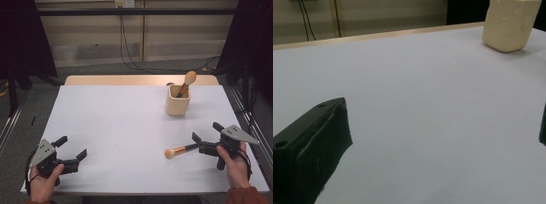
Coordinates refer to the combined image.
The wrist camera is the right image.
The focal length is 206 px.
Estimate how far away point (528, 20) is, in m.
0.412
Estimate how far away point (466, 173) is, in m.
0.184
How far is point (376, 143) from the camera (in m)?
0.205
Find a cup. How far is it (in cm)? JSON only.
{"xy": [511, 23], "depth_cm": 40.5}
